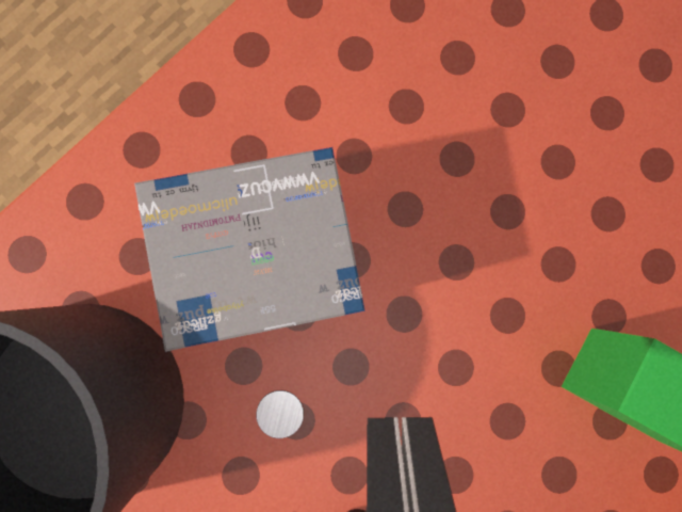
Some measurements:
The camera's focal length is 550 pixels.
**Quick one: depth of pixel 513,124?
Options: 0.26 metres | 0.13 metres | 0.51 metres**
0.26 metres

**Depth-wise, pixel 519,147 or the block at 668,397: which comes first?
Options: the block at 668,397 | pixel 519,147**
the block at 668,397

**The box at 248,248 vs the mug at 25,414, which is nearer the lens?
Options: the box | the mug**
the box

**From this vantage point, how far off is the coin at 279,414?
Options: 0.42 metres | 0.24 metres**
0.24 metres

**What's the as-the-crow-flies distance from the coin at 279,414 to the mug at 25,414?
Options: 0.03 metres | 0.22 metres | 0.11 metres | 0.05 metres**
0.11 metres

